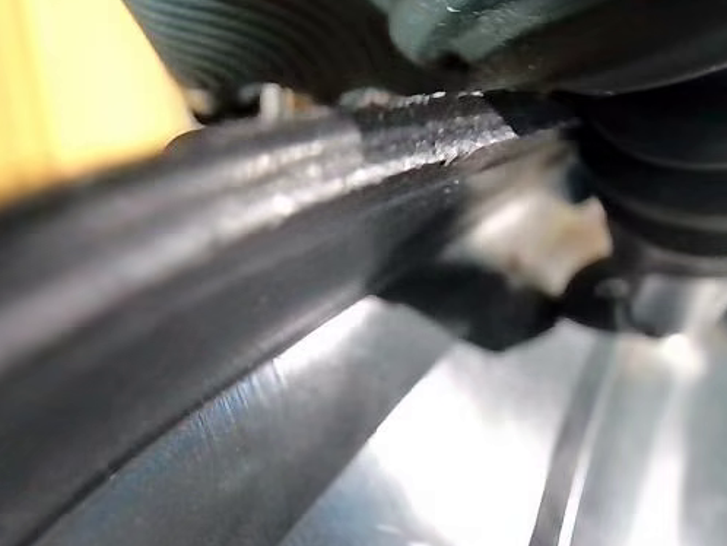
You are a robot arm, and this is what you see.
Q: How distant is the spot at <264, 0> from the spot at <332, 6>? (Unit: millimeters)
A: 13 mm
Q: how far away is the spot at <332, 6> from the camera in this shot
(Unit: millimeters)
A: 74 mm
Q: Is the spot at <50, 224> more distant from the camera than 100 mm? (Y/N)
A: N
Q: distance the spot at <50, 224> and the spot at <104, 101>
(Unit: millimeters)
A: 41 mm
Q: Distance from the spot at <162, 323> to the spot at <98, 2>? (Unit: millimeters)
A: 63 mm
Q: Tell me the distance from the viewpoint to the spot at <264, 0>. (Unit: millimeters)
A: 78 mm
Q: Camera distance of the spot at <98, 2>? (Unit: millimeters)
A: 86 mm
